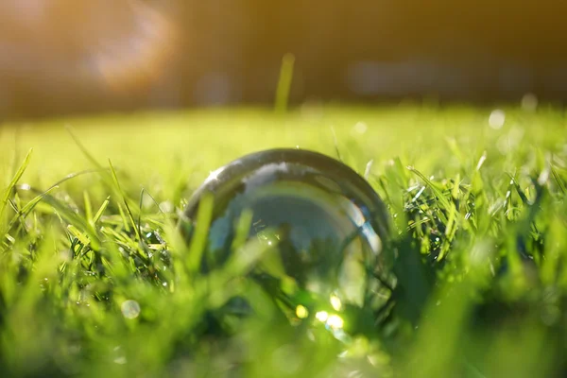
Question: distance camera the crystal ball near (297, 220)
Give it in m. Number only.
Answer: 0.363

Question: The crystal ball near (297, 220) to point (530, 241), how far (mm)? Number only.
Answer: 97

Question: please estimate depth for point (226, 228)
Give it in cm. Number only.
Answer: 36.3

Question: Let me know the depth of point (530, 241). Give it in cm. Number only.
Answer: 38.5

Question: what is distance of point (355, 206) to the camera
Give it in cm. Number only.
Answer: 36.7

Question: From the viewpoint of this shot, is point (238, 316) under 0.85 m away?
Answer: yes

